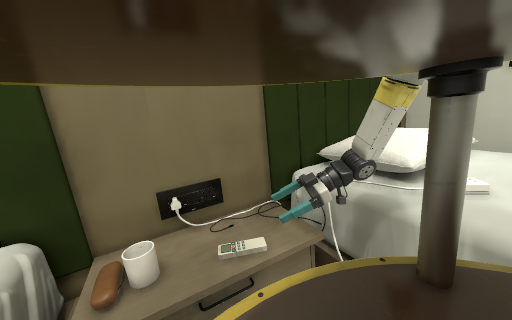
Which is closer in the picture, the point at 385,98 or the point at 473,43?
the point at 473,43

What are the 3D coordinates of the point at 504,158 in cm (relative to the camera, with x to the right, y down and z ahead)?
(106.8, -0.6, 87.9)

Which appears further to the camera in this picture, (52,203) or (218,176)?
(218,176)

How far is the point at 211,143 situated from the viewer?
83.6 centimetres

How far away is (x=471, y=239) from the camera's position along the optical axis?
1.480 feet

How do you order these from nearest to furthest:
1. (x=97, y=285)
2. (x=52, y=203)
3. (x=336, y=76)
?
(x=336, y=76) < (x=97, y=285) < (x=52, y=203)

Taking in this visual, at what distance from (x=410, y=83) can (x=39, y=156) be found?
96.7cm

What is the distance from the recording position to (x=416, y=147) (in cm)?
75.0

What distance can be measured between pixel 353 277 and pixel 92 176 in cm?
78.3

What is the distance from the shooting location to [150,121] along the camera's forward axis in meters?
0.72

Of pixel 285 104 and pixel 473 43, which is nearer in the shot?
pixel 473 43

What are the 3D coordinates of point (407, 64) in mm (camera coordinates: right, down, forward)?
(101, -64, 136)

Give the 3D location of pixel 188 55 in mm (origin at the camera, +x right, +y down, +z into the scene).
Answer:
(-24, -37, 72)

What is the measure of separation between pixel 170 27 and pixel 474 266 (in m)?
0.33

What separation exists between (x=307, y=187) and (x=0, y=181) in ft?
2.75

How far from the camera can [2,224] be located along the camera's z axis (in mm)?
565

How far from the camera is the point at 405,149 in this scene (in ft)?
2.45

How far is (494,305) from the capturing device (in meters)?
0.17

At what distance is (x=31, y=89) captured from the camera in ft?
1.81

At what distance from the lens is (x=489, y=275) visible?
20.1cm

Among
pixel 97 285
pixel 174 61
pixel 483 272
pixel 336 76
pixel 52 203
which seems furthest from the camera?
pixel 52 203

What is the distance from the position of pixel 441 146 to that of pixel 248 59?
0.18 meters

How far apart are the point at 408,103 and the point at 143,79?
55.5cm
